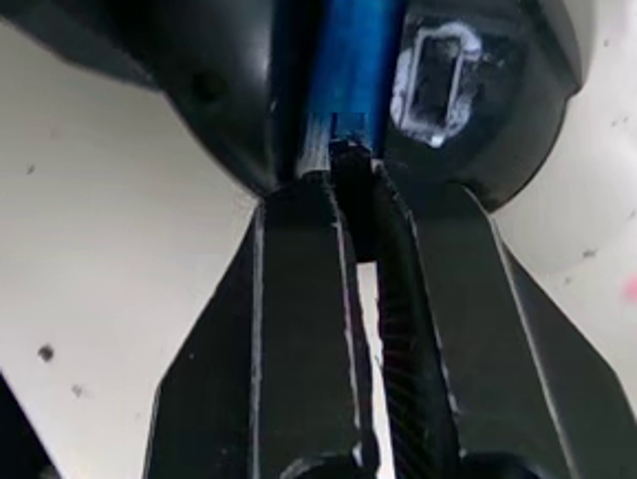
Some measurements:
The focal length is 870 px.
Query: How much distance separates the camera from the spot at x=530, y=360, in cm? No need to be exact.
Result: Approx. 7 cm.
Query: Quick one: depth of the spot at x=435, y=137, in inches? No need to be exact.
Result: Approx. 5 in.
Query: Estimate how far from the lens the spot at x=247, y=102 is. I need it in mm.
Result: Approx. 122 mm.
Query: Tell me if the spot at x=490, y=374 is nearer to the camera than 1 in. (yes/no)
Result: No.
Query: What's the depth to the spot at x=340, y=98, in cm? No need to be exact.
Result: Approx. 12 cm.
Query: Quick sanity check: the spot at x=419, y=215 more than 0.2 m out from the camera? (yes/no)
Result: No.
